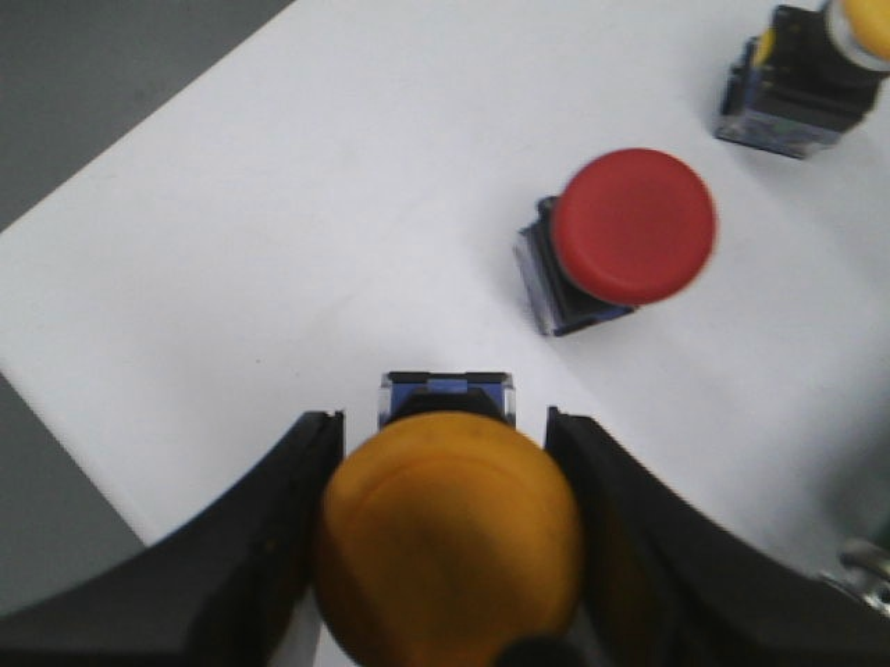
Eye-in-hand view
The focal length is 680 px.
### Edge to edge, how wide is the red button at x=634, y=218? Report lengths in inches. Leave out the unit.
1.5

